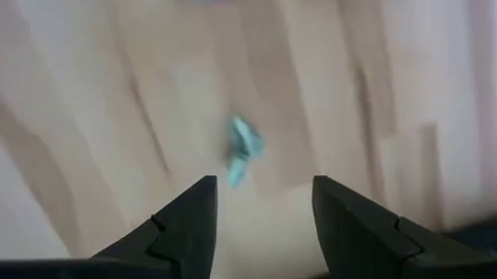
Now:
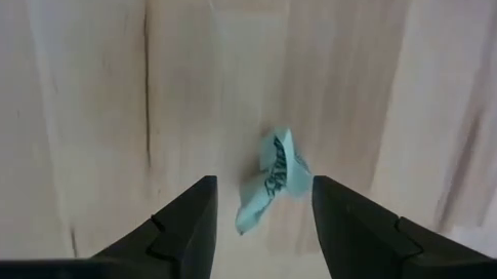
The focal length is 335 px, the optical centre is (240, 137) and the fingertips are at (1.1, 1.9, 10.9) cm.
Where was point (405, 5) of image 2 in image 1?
[281, 20]
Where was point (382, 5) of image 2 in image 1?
[268, 26]
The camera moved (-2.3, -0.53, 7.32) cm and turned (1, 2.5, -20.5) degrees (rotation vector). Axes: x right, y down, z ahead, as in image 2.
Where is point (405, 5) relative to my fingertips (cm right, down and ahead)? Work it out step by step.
In image 1: (281, 20)
Lens distortion: small
Corrected for the turn = (281, 20) rotated by (-1, -2.5, 20.5) degrees = (303, 46)
Disparity in x = 303 - 405 = -102 px
Pixels from centre = 303 - 240 = 63 px
Depth = (focal length * move right - pixels from centre * move ahead) / disparity = (335 * (-2.3) - 63 * 7.32) / (-102) = (-770.5 - 461.16) / (-102) = -1231.66 / (-102) = 12.1 cm
Right of the camera = (x - centre x) * depth / focal length = (405 - 240) * 12.1 / 335 = 6.0 cm
Down from the camera = (y - centre y) * depth / focal length = (5 - 137) * 12.1 / 335 = -4.8 cm
Offset = (right, down, depth) - fingertips = (6.0, -4.8, 12.1) - (1.1, 1.9, 10.9) = (4.9, -6.7, 1.2) cm
Between the fingers? no
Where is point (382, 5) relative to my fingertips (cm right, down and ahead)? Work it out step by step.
In image 1: (268, 26)
Lens distortion: small
Corrected for the turn = (268, 26) rotated by (-1, -2.5, 20.5) degrees = (289, 47)
Disparity in x = 289 - 382 = -93 px
Pixels from centre = 289 - 240 = 49 px
Depth = (focal length * move right - pixels from centre * move ahead) / disparity = (335 * (-2.3) - 49 * 7.32) / (-93) = (-770.5 - 358.68) / (-93) = -1129.18 / (-93) = 12.1 cm
Right of the camera = (x - centre x) * depth / focal length = (382 - 240) * 12.1 / 335 = 5.1 cm
Down from the camera = (y - centre y) * depth / focal length = (5 - 137) * 12.1 / 335 = -4.8 cm
Offset = (right, down, depth) - fingertips = (5.1, -4.8, 12.1) - (1.1, 1.9, 10.9) = (4.0, -6.7, 1.2) cm
Between the fingers? no
